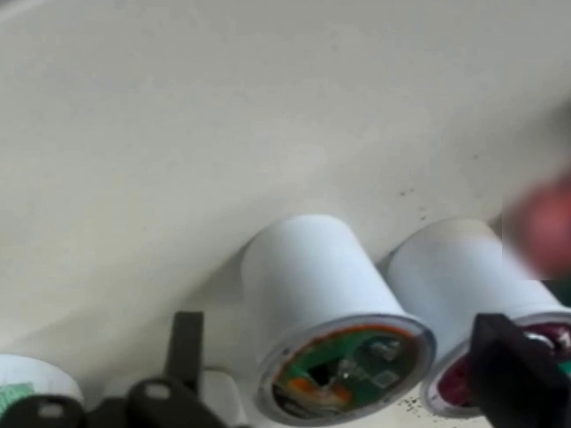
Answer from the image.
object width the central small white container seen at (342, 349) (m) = 0.039
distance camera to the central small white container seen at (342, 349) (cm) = 15.8
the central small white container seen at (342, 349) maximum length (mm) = 58
